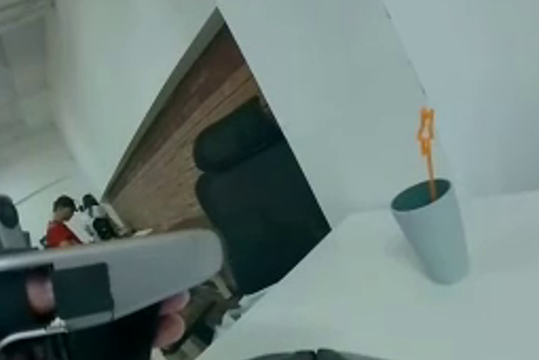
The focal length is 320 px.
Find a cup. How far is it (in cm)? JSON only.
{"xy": [436, 227], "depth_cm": 34.6}
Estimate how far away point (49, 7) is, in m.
1.868
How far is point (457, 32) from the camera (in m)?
0.573
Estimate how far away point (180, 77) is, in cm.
129.1
